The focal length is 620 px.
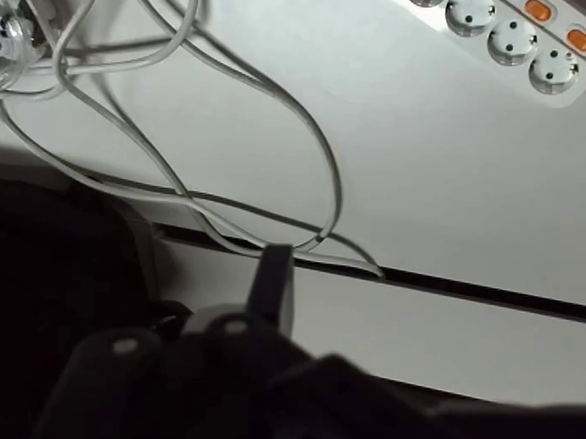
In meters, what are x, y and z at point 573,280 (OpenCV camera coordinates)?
(0.299, 0.065, 0.643)

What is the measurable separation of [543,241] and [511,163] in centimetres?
10.0

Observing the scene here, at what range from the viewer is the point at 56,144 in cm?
72.8

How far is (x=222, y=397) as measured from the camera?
116 millimetres

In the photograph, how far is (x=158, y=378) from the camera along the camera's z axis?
11.0 centimetres

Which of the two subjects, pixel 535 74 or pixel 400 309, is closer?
pixel 535 74

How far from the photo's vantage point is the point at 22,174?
0.768m

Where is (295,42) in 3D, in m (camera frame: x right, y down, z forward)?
(0.003, -0.166, 0.581)

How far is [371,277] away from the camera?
0.716 metres

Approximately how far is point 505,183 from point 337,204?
177 millimetres

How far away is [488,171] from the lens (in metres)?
0.601

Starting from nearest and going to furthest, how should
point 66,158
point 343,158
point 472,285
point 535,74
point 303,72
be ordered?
1. point 535,74
2. point 303,72
3. point 343,158
4. point 472,285
5. point 66,158

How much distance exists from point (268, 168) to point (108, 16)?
216 millimetres

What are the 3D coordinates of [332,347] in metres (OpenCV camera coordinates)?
(0.051, 0.162, 0.794)

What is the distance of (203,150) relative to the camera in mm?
678

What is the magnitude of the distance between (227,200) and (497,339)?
352mm

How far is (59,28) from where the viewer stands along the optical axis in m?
0.642

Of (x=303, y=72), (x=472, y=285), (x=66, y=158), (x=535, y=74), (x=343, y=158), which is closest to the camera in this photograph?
(x=535, y=74)

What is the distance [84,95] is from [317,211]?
267mm

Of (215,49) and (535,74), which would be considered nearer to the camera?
(535,74)

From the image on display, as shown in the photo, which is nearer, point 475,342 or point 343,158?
point 343,158

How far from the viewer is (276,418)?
0.096 m

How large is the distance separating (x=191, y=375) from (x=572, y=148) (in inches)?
21.22
